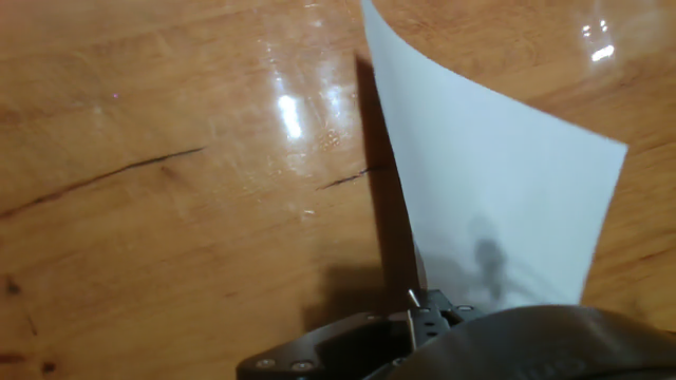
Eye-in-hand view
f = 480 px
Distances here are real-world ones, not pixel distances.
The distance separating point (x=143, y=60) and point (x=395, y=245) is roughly 26.4 centimetres.
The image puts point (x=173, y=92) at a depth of 40.1 centimetres.
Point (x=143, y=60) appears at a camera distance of 39.8 centimetres.
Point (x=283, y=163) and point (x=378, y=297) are 14.4 centimetres apart.
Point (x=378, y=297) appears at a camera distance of 42.1 centimetres.
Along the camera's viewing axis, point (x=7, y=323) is 40.0 centimetres out.
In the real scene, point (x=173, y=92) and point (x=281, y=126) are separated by 9.3 centimetres, point to point.
